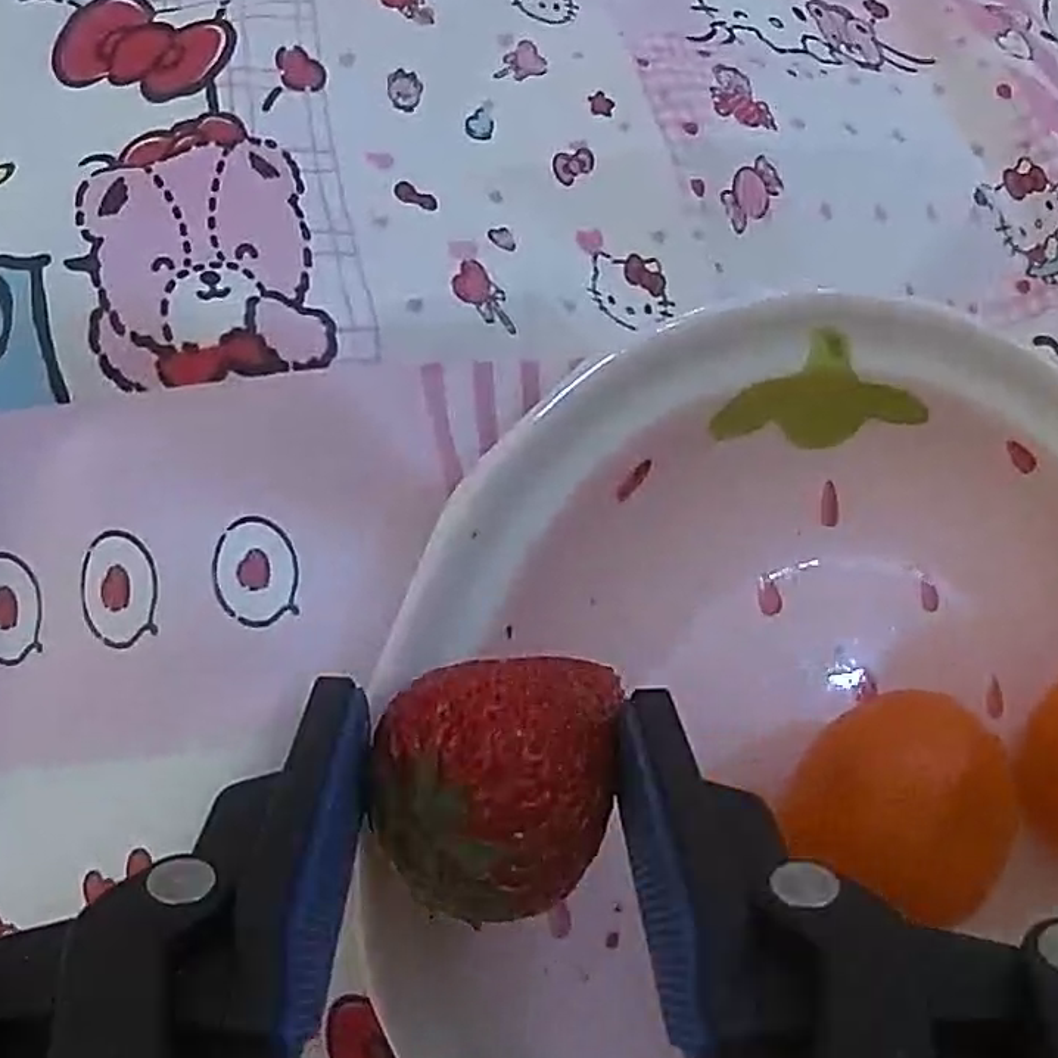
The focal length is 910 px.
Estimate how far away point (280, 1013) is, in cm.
6.5
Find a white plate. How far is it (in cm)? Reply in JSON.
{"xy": [756, 576], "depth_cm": 17.2}
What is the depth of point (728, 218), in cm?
18.1
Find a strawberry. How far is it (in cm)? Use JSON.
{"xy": [494, 756], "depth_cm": 10.2}
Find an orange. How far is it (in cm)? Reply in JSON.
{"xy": [904, 796], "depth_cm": 12.7}
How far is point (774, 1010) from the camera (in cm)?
6.5
